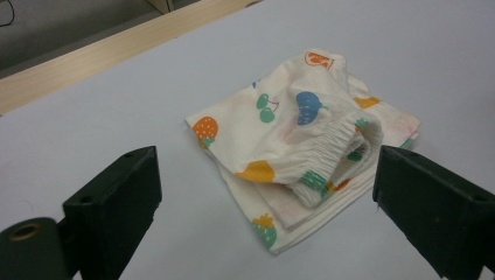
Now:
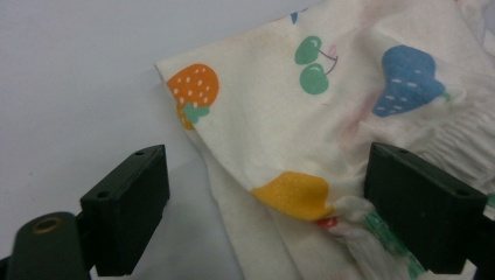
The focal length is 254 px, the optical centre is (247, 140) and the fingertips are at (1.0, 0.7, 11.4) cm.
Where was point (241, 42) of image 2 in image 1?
[226, 102]
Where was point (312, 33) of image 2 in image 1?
[263, 92]
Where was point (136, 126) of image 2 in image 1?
[178, 152]
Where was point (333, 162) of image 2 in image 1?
[281, 150]
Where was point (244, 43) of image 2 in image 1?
[228, 102]
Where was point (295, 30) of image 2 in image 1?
[255, 92]
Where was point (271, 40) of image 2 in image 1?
[243, 98]
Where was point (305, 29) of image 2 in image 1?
[260, 90]
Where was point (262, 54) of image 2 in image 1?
[238, 106]
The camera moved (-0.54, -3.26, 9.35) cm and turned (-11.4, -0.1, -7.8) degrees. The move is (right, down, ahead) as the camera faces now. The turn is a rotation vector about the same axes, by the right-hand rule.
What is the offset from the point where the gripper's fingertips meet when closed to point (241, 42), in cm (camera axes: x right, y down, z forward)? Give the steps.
Match in image 1: (226, 102)
Lens distortion: small
Corrected for the turn = (226, 102) rotated by (11.4, 0.1, 7.8) degrees = (235, 46)
Disparity in x = 235 - 241 = -6 px, too small to triangulate
Estimated depth ≈ 10.7 cm
Right of the camera = (x - centre x) * depth / focal length = (241 - 247) * 10.7 / 254 = -0.3 cm
Down from the camera = (y - centre y) * depth / focal length = (42 - 140) * 10.7 / 254 = -4.1 cm
From the fingertips = (right, down, depth) - fingertips = (-0.3, -4.1, 10.7) - (1.0, 0.7, 11.4) = (-1.3, -4.8, -0.7) cm
Between the fingers? no
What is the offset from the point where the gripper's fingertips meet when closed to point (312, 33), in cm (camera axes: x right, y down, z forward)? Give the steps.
Match in image 1: (263, 92)
Lens distortion: small
Corrected for the turn = (263, 92) rotated by (11.4, 0.1, 7.8) degrees = (275, 40)
Disparity in x = 275 - 312 = -37 px
Pixels from centre = 275 - 247 = 28 px
Depth = (focal length * move right - pixels from centre * move ahead) / disparity = (254 * (-0.54) - 28 * 9.35) / (-37) = (-137.16 - 261.8) / (-37) = -398.96 / (-37) = 10.8 cm
Right of the camera = (x - centre x) * depth / focal length = (312 - 247) * 10.8 / 254 = 2.8 cm
Down from the camera = (y - centre y) * depth / focal length = (33 - 140) * 10.8 / 254 = -4.5 cm
From the fingertips = (right, down, depth) - fingertips = (2.8, -4.5, 10.8) - (1.0, 0.7, 11.4) = (1.8, -5.2, -0.6) cm
Between the fingers? no
